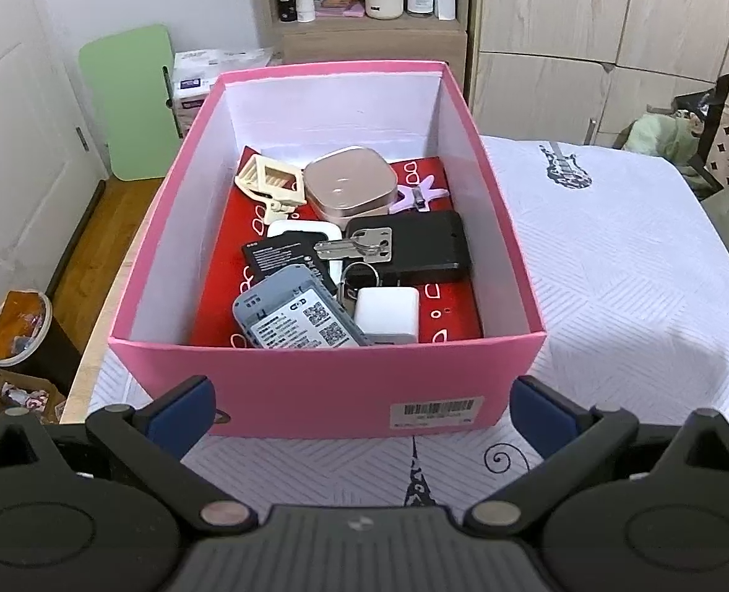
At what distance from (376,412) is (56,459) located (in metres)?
0.214

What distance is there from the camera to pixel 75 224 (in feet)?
4.378

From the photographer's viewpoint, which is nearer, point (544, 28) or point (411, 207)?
point (411, 207)

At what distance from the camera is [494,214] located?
285mm

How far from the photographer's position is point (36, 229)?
115.3 cm

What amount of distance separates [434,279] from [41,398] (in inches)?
42.47

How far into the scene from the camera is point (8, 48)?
3.052 ft

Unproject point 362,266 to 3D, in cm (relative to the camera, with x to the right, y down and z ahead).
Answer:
(-0.2, -2.2, 35.7)

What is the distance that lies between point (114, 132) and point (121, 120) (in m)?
0.056

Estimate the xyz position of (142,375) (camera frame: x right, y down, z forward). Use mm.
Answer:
(-122, 45, 239)

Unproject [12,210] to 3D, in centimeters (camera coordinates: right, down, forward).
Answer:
(-99.7, -22.4, 105.1)

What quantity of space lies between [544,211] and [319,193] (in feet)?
0.683

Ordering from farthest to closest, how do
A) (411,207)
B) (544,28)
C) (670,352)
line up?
(544,28) → (411,207) → (670,352)

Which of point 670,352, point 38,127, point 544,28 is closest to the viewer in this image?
point 670,352

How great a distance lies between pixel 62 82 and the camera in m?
1.204

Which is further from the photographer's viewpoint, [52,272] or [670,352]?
[52,272]

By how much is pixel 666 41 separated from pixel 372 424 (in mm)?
1197

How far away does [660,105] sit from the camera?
102.3cm

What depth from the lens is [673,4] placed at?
31.50 inches

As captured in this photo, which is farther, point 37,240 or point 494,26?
point 37,240

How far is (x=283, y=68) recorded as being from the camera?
1.291 ft

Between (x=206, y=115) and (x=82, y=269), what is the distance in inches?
46.47

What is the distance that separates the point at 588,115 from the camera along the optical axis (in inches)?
42.61
